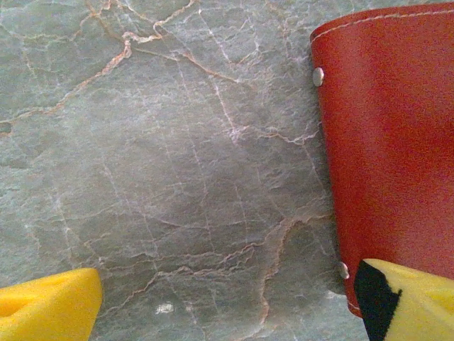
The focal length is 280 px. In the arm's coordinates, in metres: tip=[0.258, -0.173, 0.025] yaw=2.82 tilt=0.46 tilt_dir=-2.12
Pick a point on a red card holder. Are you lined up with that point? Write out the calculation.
Red card holder: pixel (384, 78)
Going straight down, the gripper lands at: (223, 259)
Offset right in the picture ≈ 0.051 m
Offset up in the picture ≈ 0.065 m
Picture right, in the arm's axes = (cos(yaw), sin(yaw)) = (cos(2.82), sin(2.82)) = (-0.949, 0.316)
Picture up, in the arm's axes = (-sin(yaw), cos(yaw)) = (-0.316, -0.949)
Move = offset right * picture right + offset up * picture up = 0.051 * (-0.949, 0.316) + 0.065 * (-0.316, -0.949) = (-0.069, -0.046) m
New position = tip + move = (0.258, -0.173) + (-0.069, -0.046) = (0.189, -0.219) m
Distance to move = sqrt((-0.069)^2 + (-0.046)^2) = 0.083 m
Lined up (within 0.02 m)? 0.083 >= 0.02, so no
